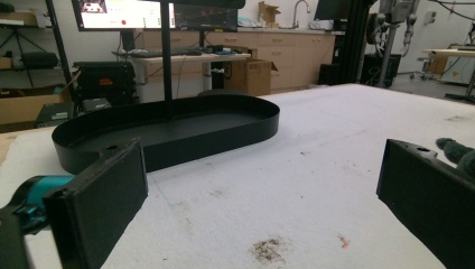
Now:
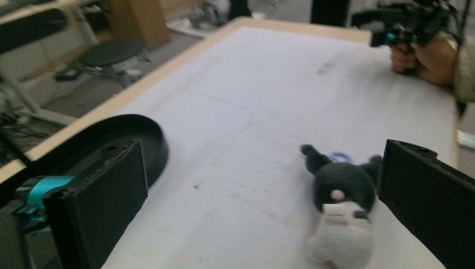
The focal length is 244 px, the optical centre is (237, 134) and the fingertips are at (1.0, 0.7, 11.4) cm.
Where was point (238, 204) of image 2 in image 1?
[348, 174]
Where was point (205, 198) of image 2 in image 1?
[312, 162]
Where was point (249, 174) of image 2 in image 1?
[362, 159]
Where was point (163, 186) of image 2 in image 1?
[268, 145]
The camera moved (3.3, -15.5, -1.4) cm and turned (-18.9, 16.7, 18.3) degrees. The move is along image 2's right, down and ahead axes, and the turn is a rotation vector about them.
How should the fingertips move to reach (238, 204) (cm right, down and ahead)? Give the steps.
Match in image 1: (348, 174)
Lens distortion: small
With the camera's turn undone = (348, 174) rotated by (18.9, -16.7, -18.3) degrees = (266, 70)
Parallax in y = 70 - 204 = -134 px
Pixels from centre = 70 - 134 = -64 px
Depth = (focal length · move down - pixels from centre · move ahead) / parallax = (244 · (-15.5) - (-64) · (-1.4)) / (-134) = (-3782 - 89.6) / (-134) = -3871.6 / (-134) = 28.9 cm
Right of the camera = (x - centre x) · depth / focal length = (238 - 237) · 28.9 / 244 = 0.1 cm
Down from the camera = (y - centre y) · depth / focal length = (204 - 134) · 28.9 / 244 = 8.3 cm
Offset = (right, down, depth) - fingertips = (0.1, 8.3, 28.9) - (1.0, 0.7, 11.4) = (-0.9, 7.6, 17.5) cm
If I closed now, would that point be between the fingertips? no
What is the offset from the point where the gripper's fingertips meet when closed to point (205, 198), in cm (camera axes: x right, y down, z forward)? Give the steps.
Match in image 1: (312, 162)
Lens distortion: small
With the camera's turn undone = (312, 162) rotated by (18.9, -16.7, -18.3) degrees = (232, 68)
Parallax in y = 68 - 198 = -130 px
Pixels from centre = 68 - 134 = -66 px
Depth = (focal length · move down - pixels from centre · move ahead) / parallax = (244 · (-15.5) - (-66) · (-1.4)) / (-130) = (-3782 - 92.4) / (-130) = -3874.4 / (-130) = 29.8 cm
Right of the camera = (x - centre x) · depth / focal length = (205 - 237) · 29.8 / 244 = -3.9 cm
Down from the camera = (y - centre y) · depth / focal length = (198 - 134) · 29.8 / 244 = 7.8 cm
Offset = (right, down, depth) - fingertips = (-3.9, 7.8, 29.8) - (1.0, 0.7, 11.4) = (-4.9, 7.1, 18.4) cm
If I closed now, would that point be between the fingertips? no
